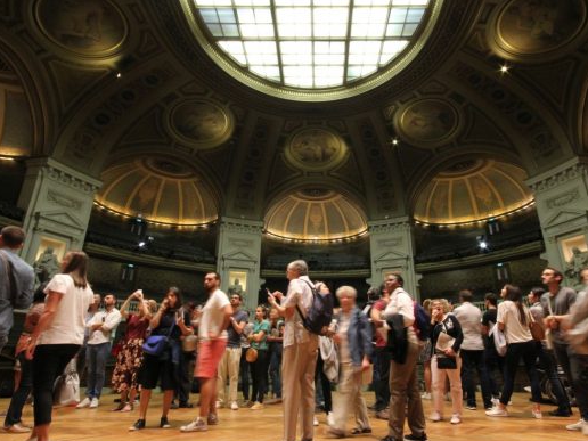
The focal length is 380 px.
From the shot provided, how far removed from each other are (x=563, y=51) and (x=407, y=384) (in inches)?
543

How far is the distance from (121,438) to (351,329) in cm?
235

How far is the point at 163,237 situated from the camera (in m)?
21.3

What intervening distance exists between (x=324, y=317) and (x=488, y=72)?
13710 millimetres

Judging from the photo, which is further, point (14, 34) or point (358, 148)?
point (358, 148)

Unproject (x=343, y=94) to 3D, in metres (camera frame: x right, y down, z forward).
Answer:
(2.08, -5.24, 15.51)

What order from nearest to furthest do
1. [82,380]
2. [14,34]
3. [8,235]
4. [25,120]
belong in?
1. [8,235]
2. [82,380]
3. [14,34]
4. [25,120]

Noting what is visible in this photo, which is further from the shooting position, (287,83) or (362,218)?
(362,218)

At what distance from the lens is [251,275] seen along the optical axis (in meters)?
16.9

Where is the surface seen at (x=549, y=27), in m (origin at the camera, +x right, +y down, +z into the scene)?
(8.14, -6.12, 11.56)

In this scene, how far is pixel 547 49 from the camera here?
12.2m

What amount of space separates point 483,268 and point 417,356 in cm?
1731

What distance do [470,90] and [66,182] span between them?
1543cm

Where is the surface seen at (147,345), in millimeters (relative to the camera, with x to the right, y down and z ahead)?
(-1545, 1331, 4060)

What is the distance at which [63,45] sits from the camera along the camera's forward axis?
12582 millimetres

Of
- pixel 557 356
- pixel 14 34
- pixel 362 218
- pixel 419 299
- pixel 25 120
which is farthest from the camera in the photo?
pixel 362 218

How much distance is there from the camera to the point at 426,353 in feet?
21.6

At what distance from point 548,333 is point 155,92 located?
48.3 feet

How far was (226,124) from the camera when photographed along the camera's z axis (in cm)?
1643

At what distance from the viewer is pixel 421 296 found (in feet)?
62.6

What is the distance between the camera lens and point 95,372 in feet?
20.1

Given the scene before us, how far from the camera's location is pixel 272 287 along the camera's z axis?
21.7 meters
